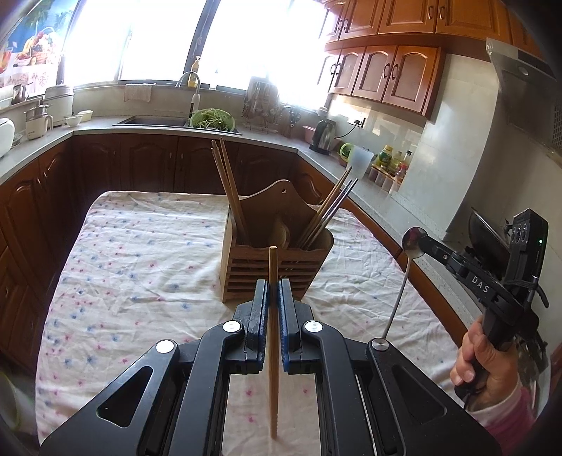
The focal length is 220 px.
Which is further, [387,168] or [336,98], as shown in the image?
[336,98]

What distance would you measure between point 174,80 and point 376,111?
1.605 m

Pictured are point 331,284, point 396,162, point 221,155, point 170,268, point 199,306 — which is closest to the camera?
point 221,155

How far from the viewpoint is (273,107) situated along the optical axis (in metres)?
1.419

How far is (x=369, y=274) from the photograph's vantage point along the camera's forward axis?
0.481 metres

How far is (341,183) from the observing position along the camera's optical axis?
1.068 feet

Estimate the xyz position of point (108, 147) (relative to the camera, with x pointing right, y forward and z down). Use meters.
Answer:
(-0.921, 0.915, -0.472)

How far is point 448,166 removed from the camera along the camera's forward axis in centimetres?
66.3

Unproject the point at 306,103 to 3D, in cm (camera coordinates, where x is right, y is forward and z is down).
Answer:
(34.2, 177.4, -119.6)

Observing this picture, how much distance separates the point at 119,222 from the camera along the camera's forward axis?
0.391m

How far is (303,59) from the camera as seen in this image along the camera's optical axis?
1.520 m

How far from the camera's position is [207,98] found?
138.9 cm

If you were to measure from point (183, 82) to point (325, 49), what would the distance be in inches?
47.69

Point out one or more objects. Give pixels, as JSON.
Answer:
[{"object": "wooden caddy", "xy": [276, 256]}, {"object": "wooden chopstick", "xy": [273, 302]}]

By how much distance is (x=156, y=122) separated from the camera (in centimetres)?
120.1

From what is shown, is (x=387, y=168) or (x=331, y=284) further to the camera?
(x=387, y=168)

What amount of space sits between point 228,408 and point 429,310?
505mm

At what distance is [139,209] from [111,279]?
21.7cm
